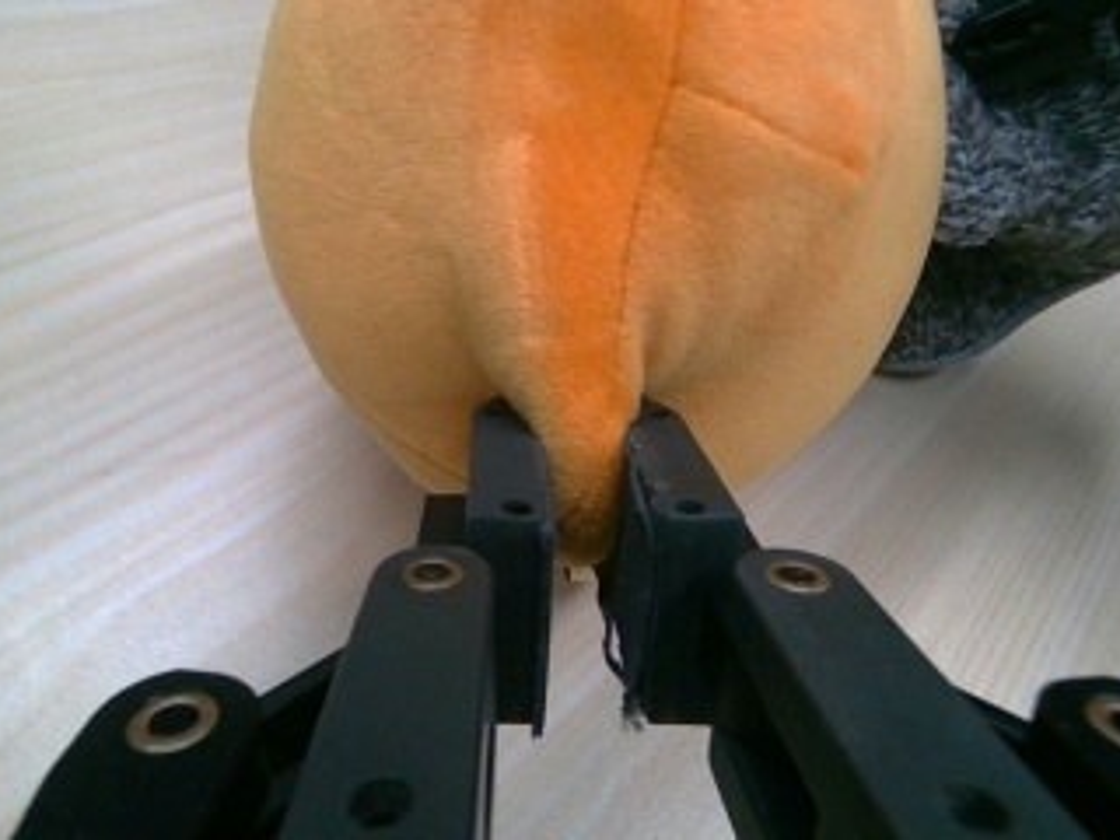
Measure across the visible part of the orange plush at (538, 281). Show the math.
Physical size ≈ 8.5 cm
Endpoints: (281, 281), (915, 281)
Apparent size = 915 - 281 = 634 px
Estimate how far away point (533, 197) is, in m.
0.08
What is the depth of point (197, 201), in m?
0.21
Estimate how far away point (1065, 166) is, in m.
0.14
